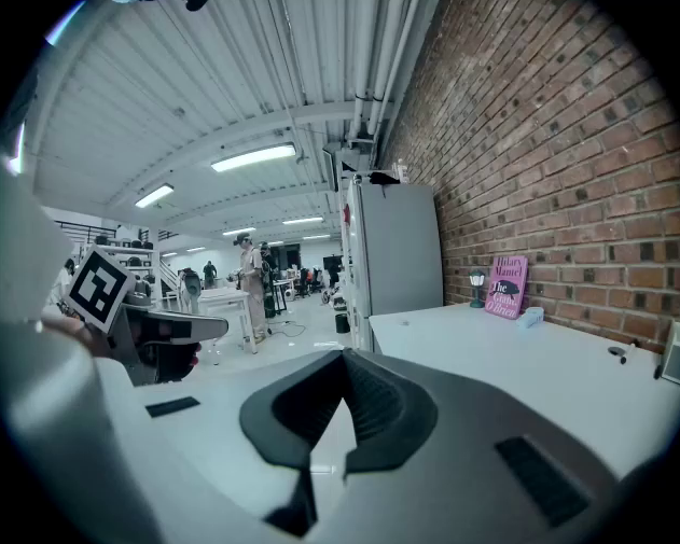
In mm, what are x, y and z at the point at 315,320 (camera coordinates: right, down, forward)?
(-484, 948, 3092)

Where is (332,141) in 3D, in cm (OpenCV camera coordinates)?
(-11.7, -194.4, 203.7)

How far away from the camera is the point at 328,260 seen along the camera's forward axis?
380.0 centimetres

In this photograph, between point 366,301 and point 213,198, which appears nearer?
point 366,301

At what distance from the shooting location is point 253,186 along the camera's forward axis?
3071mm

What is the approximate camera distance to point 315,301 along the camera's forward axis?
4.108 m

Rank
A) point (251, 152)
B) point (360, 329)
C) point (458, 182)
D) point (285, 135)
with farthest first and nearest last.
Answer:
point (285, 135) > point (251, 152) > point (360, 329) > point (458, 182)

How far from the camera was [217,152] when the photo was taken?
179.8 cm

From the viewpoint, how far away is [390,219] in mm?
932

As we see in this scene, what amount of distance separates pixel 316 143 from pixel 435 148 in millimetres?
1917

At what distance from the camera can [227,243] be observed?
365.6 cm

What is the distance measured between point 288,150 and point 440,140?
171.8cm

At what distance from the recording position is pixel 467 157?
2.022ft

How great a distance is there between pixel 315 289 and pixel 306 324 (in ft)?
4.165

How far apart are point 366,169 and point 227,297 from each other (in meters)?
2.671

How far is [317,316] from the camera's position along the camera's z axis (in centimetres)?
332.5

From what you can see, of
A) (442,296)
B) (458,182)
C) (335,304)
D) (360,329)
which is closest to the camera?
(458,182)

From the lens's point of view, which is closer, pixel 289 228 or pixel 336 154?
pixel 336 154

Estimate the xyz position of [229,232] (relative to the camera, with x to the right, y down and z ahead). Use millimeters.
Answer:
(-2836, -1011, 3636)

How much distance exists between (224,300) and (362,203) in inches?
72.77

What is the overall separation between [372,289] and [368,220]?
410 millimetres

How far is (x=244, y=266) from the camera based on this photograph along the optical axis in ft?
6.584

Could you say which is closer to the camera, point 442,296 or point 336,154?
point 442,296
